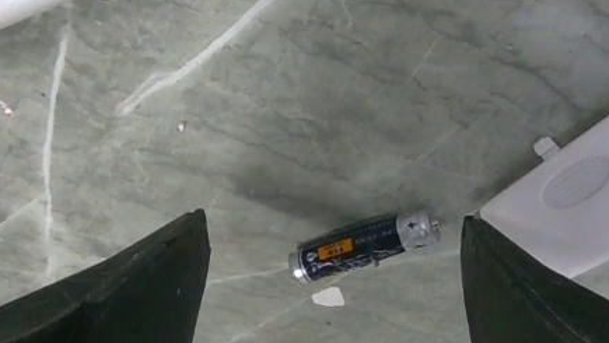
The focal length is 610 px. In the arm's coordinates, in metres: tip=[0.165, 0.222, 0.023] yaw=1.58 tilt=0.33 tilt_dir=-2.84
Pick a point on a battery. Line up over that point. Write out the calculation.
Battery: at (375, 238)
Going straight down, the gripper lands at: (339, 191)
Gap right in the image ≈ 0.010 m
Gap up in the image ≈ -0.011 m
Image right, in the arm's axes = (cos(yaw), sin(yaw)) = (cos(1.58), sin(1.58)) = (-0.009, 1.000)
Image up, in the arm's axes = (-sin(yaw), cos(yaw)) = (-1.000, -0.009)
Move = gap right × image right + gap up × image up = 0.010 × (-0.009, 1.000) + (-0.011) × (-1.000, -0.009) = (0.011, 0.010) m
Target = tip + move = (0.165, 0.222) + (0.011, 0.010) = (0.176, 0.232) m
Distance to move = √(0.011² + 0.010²) = 0.015 m
Lined up already (within 0.02 m)? 0.015 < 0.02, so yes
